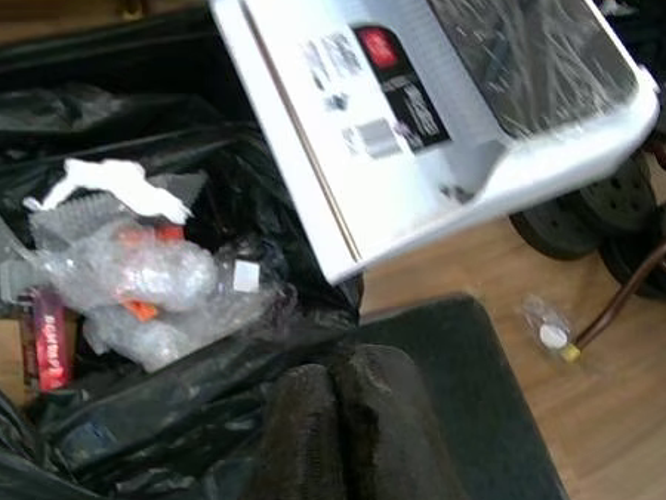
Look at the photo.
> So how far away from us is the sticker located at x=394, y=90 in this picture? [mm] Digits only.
457
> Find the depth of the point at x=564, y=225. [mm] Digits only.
1147
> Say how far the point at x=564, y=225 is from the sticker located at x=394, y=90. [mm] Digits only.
794
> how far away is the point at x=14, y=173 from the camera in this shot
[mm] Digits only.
591
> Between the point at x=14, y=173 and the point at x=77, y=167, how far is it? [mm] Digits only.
62
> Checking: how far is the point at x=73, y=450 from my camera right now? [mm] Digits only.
513
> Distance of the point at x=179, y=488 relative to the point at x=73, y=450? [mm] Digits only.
124
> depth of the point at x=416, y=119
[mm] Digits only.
447
